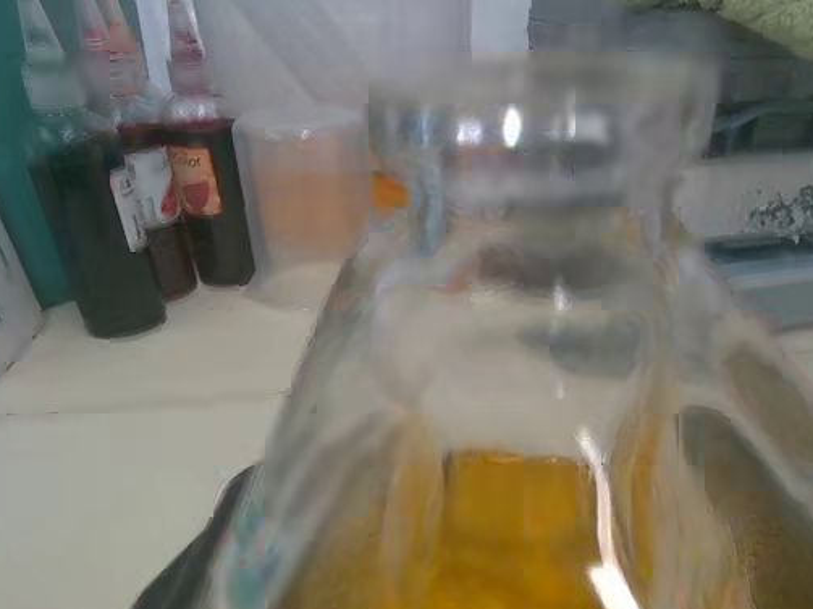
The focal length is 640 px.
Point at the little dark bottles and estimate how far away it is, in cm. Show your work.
Pixel: (199, 196)
Endpoints: (169, 148), (231, 139)
Apparent span = √((231 - 169)² + (148 - 139)²) = 63 px
Real span ≈ 3.0 cm
Distance from the camera = focal length · real span / apparent span = 640 · 3.0 / 63 = 30.5 cm
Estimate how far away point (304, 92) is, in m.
0.318
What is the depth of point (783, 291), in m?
0.297
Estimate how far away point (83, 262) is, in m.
0.284
